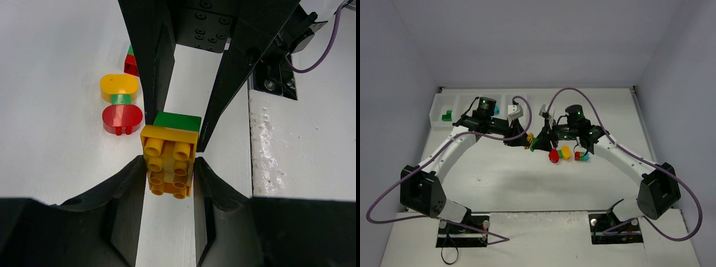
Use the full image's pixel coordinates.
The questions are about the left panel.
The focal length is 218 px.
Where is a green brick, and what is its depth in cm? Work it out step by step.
Pixel: (177, 121)
Edge pixels: (155, 118), (199, 124)
Apparent span = sqrt((199 - 155)^2 + (124 - 118)^2) = 44 px
Physical span ≈ 3.0 cm
Distance from the camera = focal length * physical span / apparent span = 218 * 3.0 / 44 = 14.9 cm
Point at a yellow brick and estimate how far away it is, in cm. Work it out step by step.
Pixel: (168, 158)
Edge pixels: (145, 159), (193, 166)
Apparent span = sqrt((193 - 145)^2 + (166 - 159)^2) = 49 px
Physical span ≈ 2.9 cm
Distance from the camera = focal length * physical span / apparent span = 218 * 2.9 / 49 = 12.9 cm
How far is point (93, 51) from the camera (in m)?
0.401
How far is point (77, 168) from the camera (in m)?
0.329
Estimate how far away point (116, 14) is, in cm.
44.3
